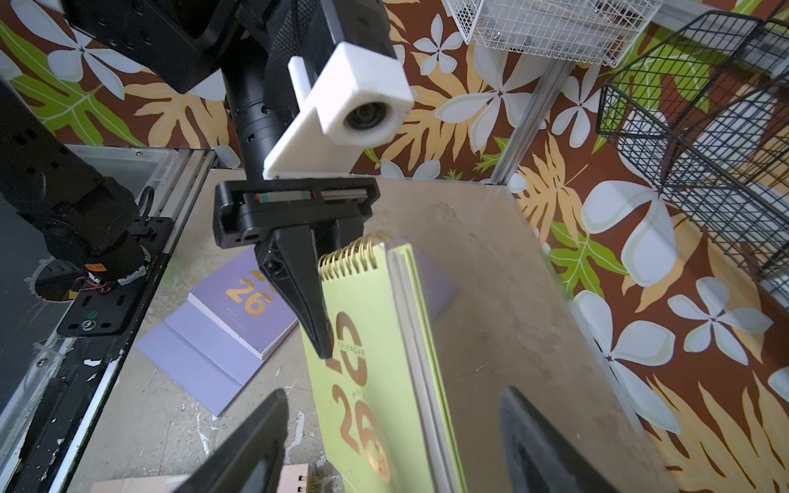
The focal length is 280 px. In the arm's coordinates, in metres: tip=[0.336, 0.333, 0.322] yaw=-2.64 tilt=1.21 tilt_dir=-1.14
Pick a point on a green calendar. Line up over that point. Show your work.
Green calendar: pixel (374, 385)
Where the gripper would land: (364, 447)
Offset right in the image: about -0.003 m
Offset up in the image: about 0.016 m
Image right, in the arm's axes = (cos(yaw), sin(yaw)) = (cos(-2.64), sin(-2.64)) = (-0.877, -0.481)
Image up, in the arm's axes = (-sin(yaw), cos(yaw)) = (0.481, -0.877)
Move = offset right * image right + offset up * image up = -0.003 * (-0.877, -0.481) + 0.016 * (0.481, -0.877) = (0.010, -0.013) m
New position = tip + move = (0.336, 0.333) + (0.010, -0.013) = (0.346, 0.320) m
Length of the move = sqrt(0.010^2 + (-0.013)^2) = 0.016 m
Lined up already (within 0.02 m)? 0.016 < 0.02, so yes
